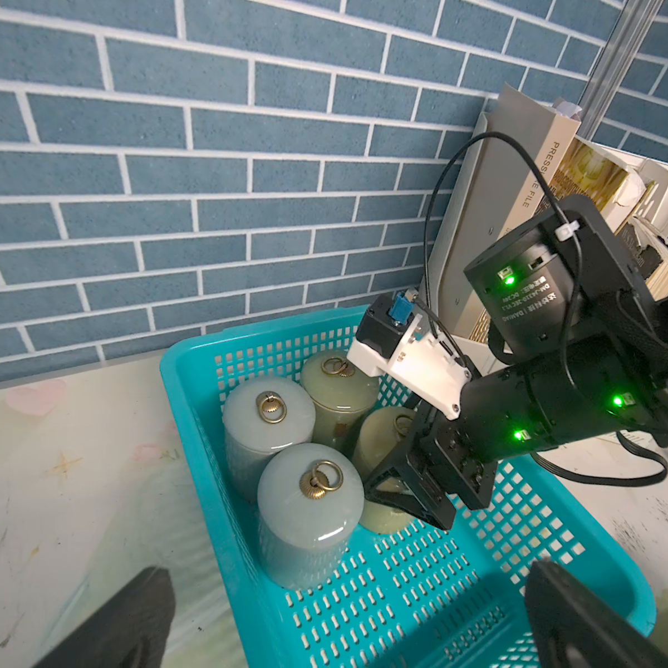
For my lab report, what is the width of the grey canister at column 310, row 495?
Close to 2.8 inches.
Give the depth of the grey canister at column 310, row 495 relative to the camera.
Maybe 10.6 inches.
